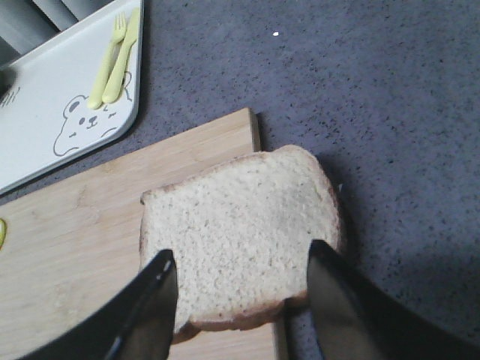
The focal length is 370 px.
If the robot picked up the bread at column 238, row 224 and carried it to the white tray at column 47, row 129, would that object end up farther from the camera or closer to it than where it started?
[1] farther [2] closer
1
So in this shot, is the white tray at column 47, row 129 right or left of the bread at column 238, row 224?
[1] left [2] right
1
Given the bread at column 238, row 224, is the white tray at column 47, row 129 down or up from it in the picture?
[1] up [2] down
1
